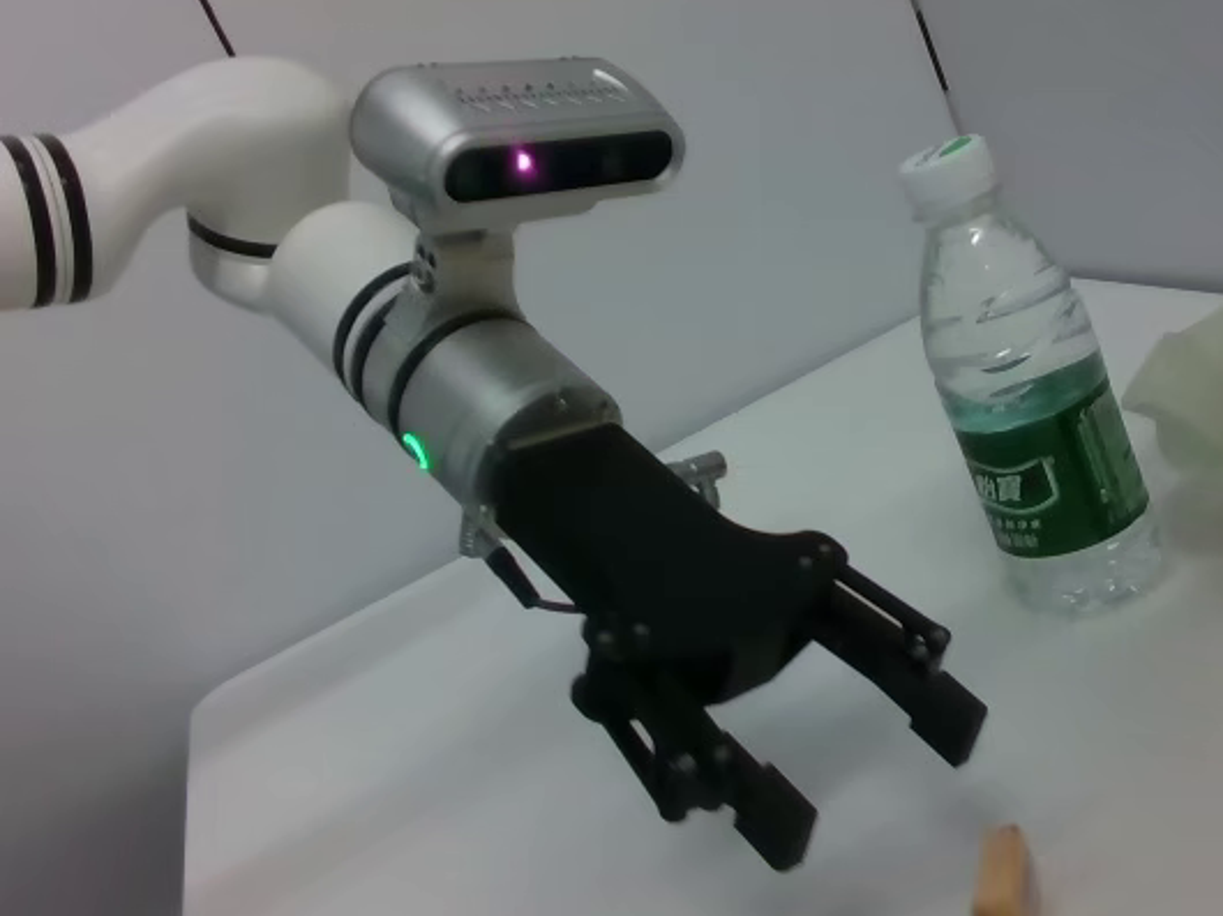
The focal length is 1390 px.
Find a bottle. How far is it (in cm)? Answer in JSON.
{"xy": [1007, 328], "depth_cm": 48.3}
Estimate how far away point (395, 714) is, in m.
0.704
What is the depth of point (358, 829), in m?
0.605
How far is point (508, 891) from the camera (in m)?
0.514
